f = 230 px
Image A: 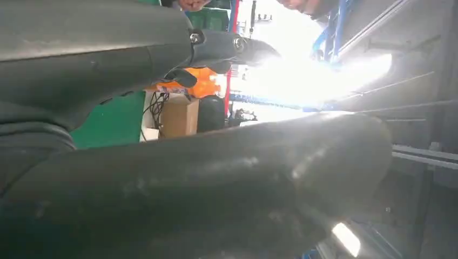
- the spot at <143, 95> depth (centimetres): 84
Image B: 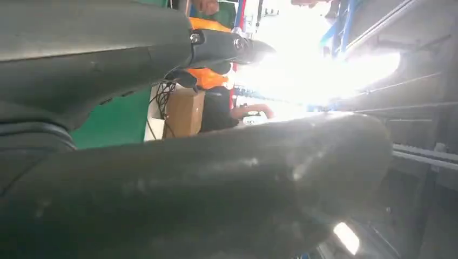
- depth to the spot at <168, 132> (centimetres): 103
